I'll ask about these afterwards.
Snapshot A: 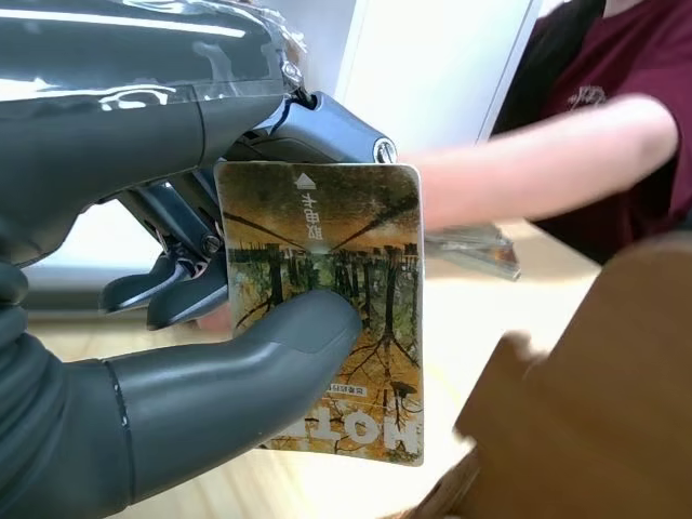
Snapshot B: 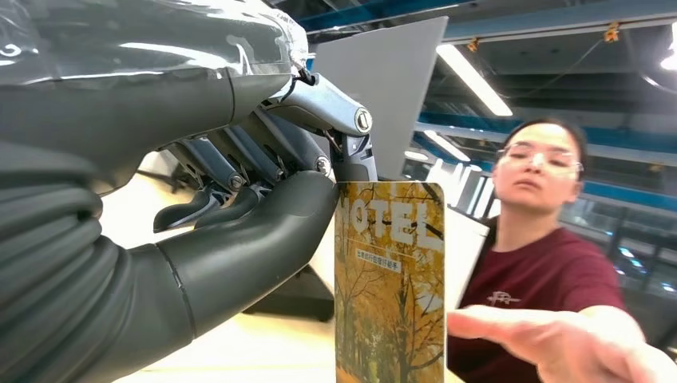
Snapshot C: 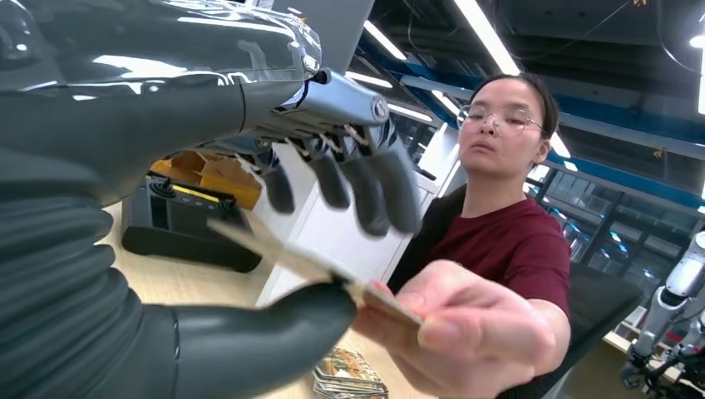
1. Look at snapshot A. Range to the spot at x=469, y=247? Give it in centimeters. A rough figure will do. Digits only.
35
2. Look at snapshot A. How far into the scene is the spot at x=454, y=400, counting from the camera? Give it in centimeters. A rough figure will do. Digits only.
22
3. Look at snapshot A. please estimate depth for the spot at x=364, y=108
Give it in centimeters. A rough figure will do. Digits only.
41
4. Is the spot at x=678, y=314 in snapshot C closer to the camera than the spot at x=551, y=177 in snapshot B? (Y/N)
N
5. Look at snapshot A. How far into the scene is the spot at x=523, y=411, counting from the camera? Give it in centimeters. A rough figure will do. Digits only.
7
